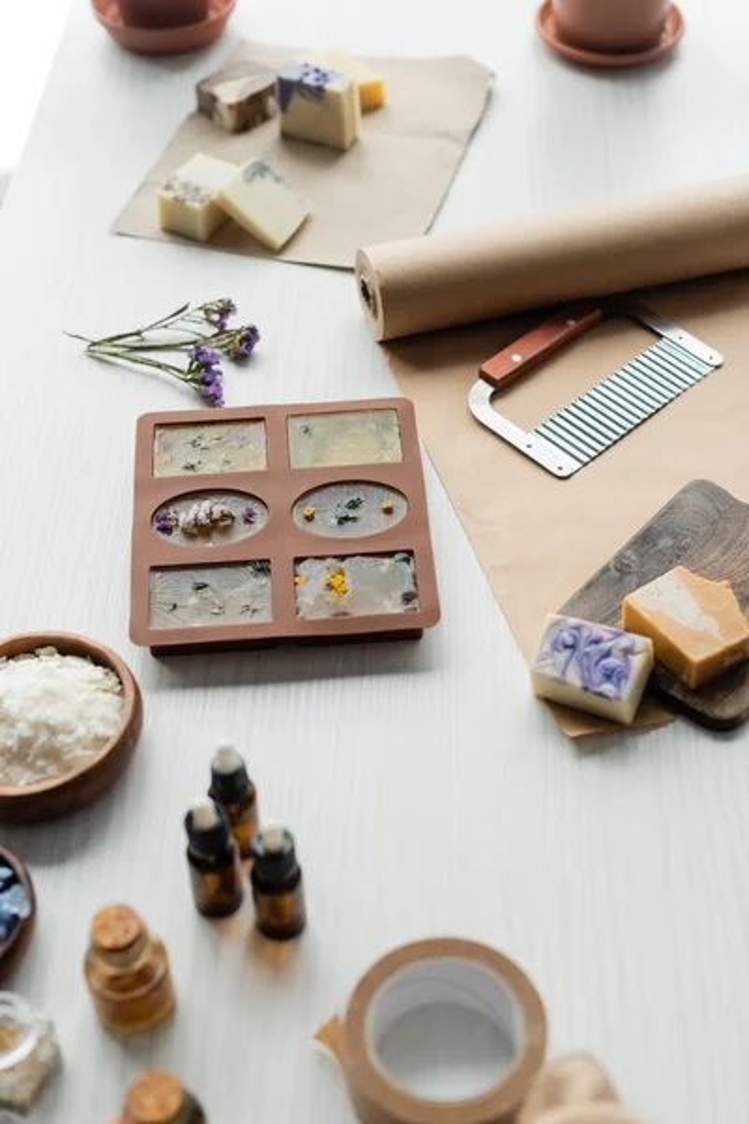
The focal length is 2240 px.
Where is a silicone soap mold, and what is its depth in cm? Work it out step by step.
Pixel: (281, 527)
Endpoints: (135, 542), (427, 516)
Size in the image = sqrt((427 - 135)^2 + (542 - 516)^2) = 293 px
Real size ≈ 20.1 cm
Depth = focal length * real size / size in the image = 2240 * 20.1 / 293 = 153.7 cm
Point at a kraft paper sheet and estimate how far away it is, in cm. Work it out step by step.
Pixel: (341, 178)
Endpoints: (113, 227), (480, 118)
Size in the image = sqrt((480 - 113)^2 + (227 - 118)^2) = 383 px
Real size ≈ 31.7 cm
Depth = focal length * real size / size in the image = 2240 * 31.7 / 383 = 185.4 cm
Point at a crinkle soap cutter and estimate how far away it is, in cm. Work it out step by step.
Pixel: (602, 398)
Endpoints: (482, 422), (710, 347)
Size in the image = sqrt((710 - 482)^2 + (422 - 347)^2) = 240 px
Real size ≈ 17.6 cm
Depth = focal length * real size / size in the image = 2240 * 17.6 / 240 = 164.3 cm
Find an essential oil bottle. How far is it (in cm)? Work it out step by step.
Pixel: (128, 973)
Endpoints: (111, 905), (141, 1033)
Size in the image = sqrt((141 - 111)^2 + (1033 - 905)^2) = 131 px
Real size ≈ 7.5 cm
Depth = focal length * real size / size in the image = 2240 * 7.5 / 131 = 128.2 cm
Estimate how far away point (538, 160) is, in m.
1.86
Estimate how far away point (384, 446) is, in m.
1.58
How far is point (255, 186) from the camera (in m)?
1.77
